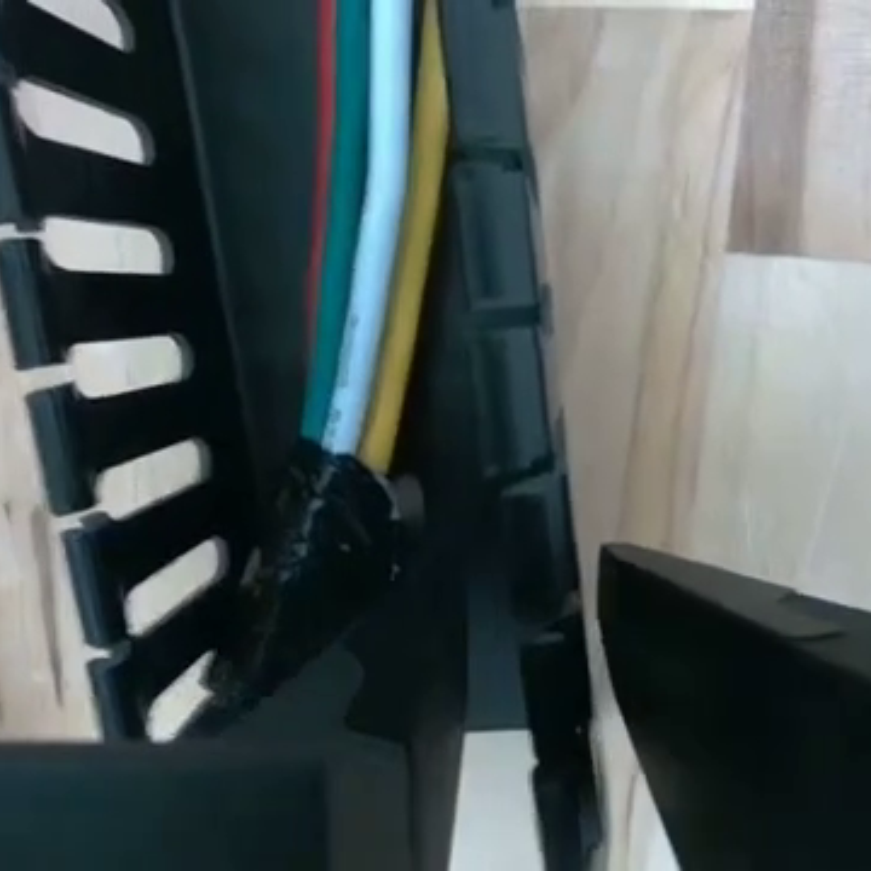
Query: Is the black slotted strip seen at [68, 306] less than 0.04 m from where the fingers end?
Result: no
